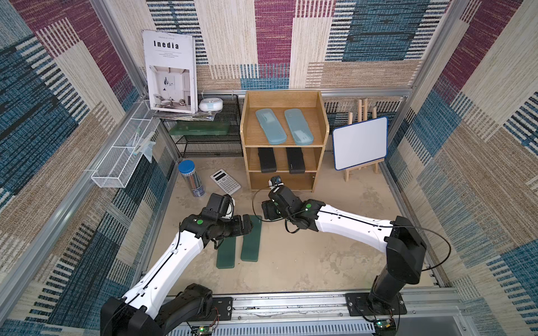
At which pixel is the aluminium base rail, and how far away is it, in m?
(431, 312), 0.751 m
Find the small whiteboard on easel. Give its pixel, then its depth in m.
(355, 144), 1.005 m
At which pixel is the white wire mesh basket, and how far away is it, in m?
(116, 169), 0.719 m
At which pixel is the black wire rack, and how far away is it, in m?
(187, 145), 1.183 m
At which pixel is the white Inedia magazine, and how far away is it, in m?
(171, 57), 0.772 m
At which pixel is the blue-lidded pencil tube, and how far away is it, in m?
(187, 167), 0.908 m
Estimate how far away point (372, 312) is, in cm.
72.9
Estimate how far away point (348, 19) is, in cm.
75.5
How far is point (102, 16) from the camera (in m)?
0.713
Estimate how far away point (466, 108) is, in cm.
71.3
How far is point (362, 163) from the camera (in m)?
1.070
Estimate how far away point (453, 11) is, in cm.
73.1
